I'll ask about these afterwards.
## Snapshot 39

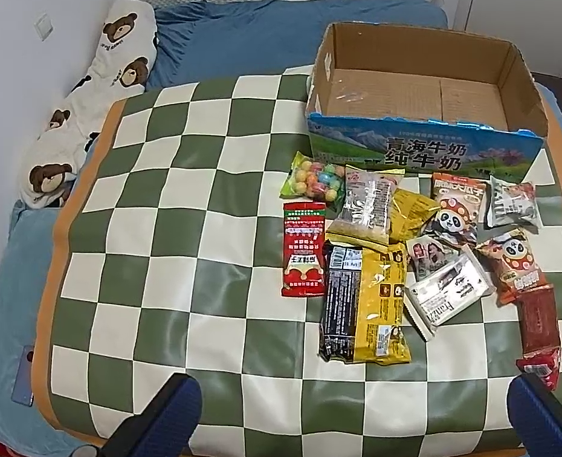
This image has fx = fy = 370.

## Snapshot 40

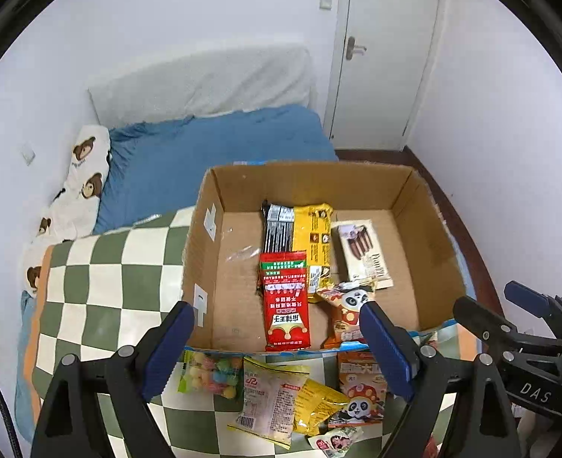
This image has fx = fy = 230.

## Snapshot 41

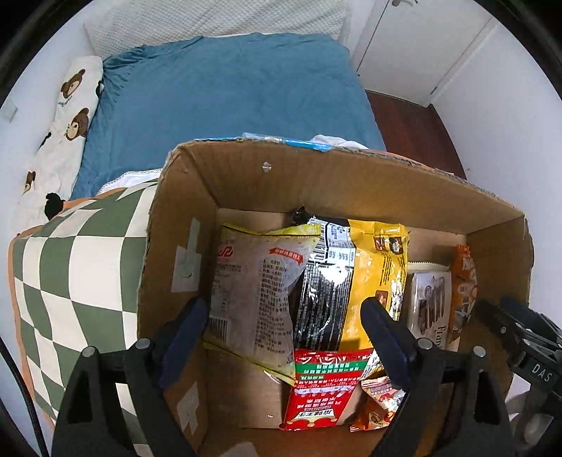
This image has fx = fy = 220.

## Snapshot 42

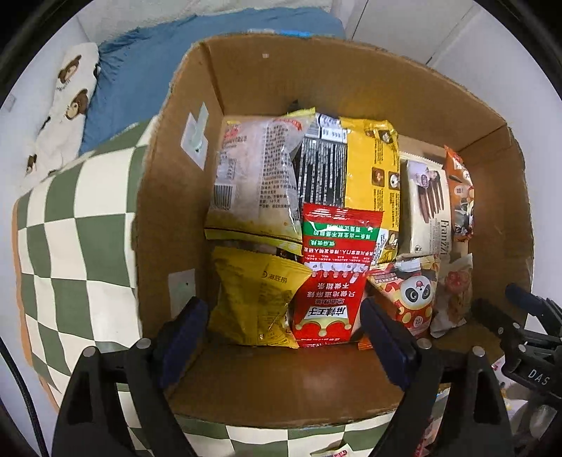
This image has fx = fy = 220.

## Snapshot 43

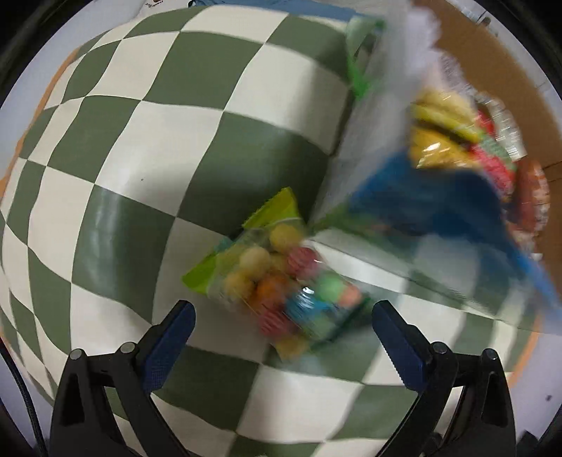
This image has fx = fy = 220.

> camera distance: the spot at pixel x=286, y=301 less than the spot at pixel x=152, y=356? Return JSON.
{"answer": false}
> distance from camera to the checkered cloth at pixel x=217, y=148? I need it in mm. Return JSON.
{"answer_mm": 123}
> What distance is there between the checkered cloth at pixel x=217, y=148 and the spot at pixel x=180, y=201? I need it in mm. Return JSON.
{"answer_mm": 40}
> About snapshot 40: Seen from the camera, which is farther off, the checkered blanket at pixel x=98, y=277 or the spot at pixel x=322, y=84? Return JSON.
{"answer": "spot at pixel x=322, y=84"}
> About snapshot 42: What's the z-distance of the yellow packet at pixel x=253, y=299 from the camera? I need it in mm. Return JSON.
{"answer_mm": 154}
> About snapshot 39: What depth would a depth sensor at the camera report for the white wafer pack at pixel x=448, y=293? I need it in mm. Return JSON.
{"answer_mm": 435}
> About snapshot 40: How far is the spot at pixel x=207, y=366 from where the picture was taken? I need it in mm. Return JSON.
{"answer_mm": 248}
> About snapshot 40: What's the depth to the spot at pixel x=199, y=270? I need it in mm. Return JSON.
{"answer_mm": 271}
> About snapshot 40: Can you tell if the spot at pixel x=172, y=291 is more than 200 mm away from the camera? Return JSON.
{"answer": true}
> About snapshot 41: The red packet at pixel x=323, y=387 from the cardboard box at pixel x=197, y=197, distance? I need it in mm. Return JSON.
{"answer_mm": 172}
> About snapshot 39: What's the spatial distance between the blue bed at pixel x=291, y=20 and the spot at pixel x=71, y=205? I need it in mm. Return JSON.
{"answer_mm": 1241}
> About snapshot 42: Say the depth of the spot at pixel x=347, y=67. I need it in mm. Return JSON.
{"answer_mm": 126}
